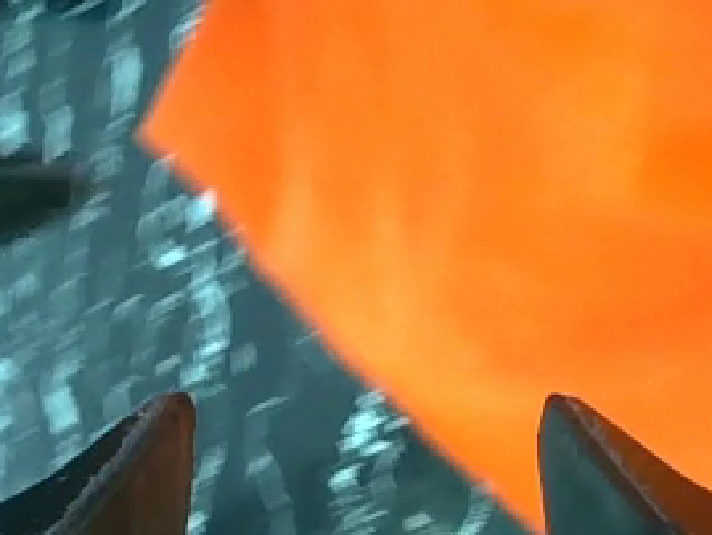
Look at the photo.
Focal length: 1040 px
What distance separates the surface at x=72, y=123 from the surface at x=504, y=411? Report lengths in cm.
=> 31.0 cm
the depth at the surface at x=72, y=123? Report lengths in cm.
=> 49.1 cm
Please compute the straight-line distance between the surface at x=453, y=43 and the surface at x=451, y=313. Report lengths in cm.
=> 6.7 cm
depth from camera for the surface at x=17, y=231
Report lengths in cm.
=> 23.2 cm
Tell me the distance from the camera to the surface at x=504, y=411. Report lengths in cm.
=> 25.2 cm
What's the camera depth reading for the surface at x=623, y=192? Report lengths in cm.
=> 22.2 cm
